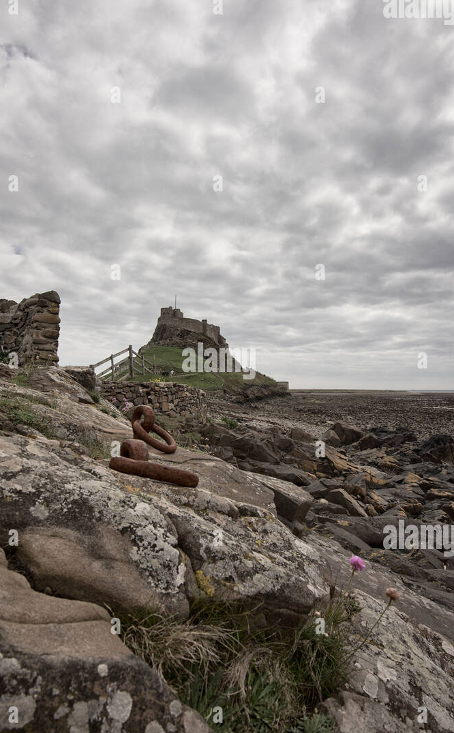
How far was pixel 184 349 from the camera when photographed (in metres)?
69.5

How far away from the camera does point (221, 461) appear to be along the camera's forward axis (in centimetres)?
656

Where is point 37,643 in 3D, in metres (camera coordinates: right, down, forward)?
(-0.98, 1.43, 1.97)

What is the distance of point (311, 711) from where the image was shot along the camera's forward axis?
2.56m

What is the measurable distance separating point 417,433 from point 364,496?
29.7 meters

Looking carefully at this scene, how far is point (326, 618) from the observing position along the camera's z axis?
3184 millimetres

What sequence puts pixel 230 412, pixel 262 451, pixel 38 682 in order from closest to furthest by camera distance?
pixel 38 682 → pixel 262 451 → pixel 230 412

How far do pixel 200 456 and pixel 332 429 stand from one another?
26087 millimetres

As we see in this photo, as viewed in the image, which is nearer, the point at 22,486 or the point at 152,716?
the point at 152,716

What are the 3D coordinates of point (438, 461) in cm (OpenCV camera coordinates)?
(1203, 552, 2302)

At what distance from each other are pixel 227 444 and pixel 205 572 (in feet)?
38.3

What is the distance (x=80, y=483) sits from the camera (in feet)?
10.7

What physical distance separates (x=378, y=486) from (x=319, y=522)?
850 centimetres

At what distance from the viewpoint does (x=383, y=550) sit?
8.48 m

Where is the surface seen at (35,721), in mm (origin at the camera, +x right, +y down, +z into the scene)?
(-862, 1605, 1706)

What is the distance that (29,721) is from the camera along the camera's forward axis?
5.56 ft

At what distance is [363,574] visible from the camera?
17.9 feet

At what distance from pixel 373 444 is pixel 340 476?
522 inches

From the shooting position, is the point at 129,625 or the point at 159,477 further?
the point at 159,477

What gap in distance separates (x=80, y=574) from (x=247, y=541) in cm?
171

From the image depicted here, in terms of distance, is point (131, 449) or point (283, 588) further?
point (131, 449)

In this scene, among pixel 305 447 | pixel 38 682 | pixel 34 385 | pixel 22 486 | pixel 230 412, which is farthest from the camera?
pixel 230 412

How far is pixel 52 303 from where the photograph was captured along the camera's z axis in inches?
531
